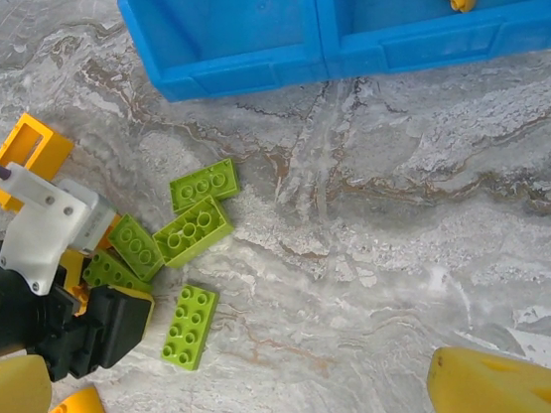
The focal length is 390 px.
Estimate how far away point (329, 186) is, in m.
0.312
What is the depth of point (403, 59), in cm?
27.8
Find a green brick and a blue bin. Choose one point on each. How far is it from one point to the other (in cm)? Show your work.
Green brick: pixel (190, 326), depth ≈ 31.5 cm
Blue bin: pixel (207, 39), depth ≈ 40.3 cm
Offset across the image ≈ 27.6 cm
Depth offset = 40.3 − 31.5 = 8.8 cm
Distance = √(offset across the image² + depth offset²) = √(27.6² + 8.8²) = 29.0 cm
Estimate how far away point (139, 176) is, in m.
0.393
